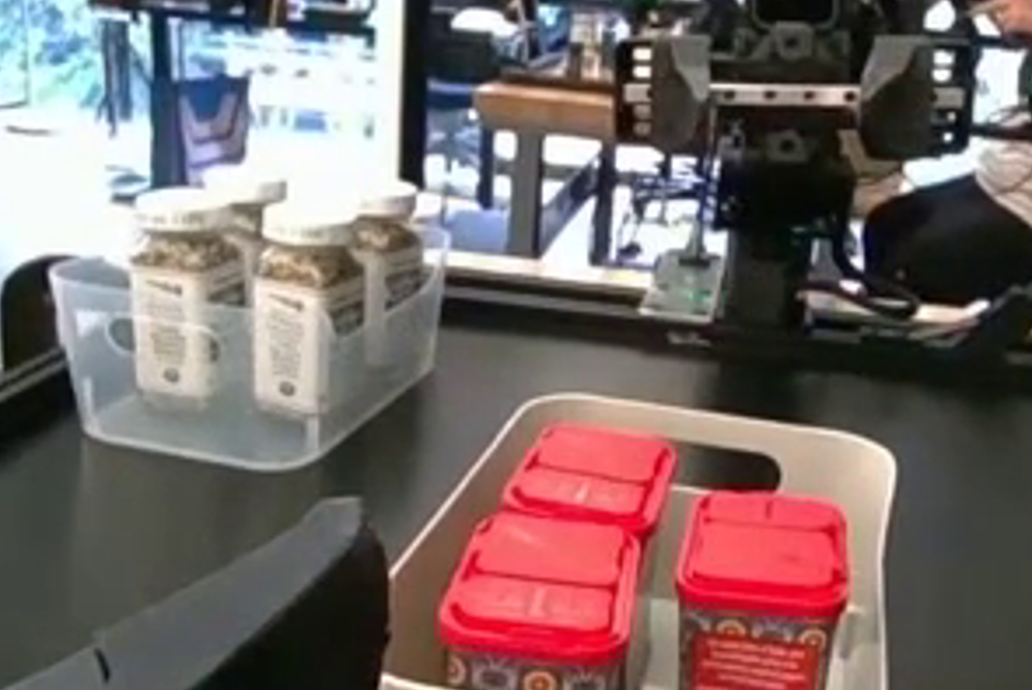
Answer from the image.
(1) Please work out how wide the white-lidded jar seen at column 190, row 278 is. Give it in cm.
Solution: 4.8 centimeters
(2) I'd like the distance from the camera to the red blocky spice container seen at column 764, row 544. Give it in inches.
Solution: 12.7 inches
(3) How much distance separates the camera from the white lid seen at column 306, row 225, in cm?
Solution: 52.2 centimeters
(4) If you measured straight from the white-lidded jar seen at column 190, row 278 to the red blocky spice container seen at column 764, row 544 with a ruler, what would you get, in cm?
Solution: 32.0 centimeters
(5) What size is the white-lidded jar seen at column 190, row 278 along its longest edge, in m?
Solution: 0.101 meters
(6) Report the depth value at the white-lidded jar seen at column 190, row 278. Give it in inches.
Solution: 20.2 inches
